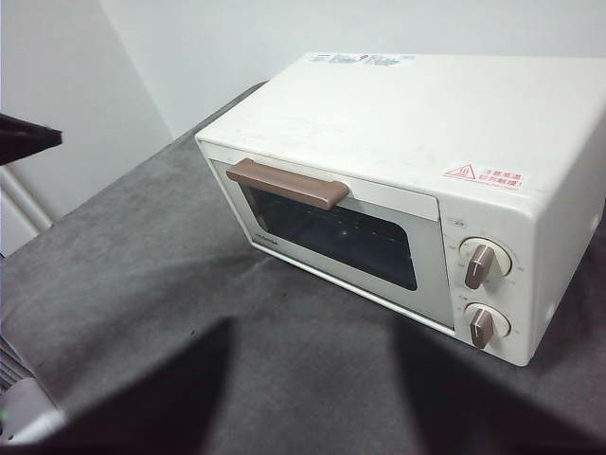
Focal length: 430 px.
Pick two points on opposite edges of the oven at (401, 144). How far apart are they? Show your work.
Physical size: about 27.5 cm
Edge pixels: (398, 312), (403, 55)
Size in pixels = sqrt((403 - 398)^2 + (312 - 55)^2) = 257 px
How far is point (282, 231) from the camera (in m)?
0.53
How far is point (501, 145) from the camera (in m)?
0.31
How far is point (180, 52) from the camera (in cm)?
125.8
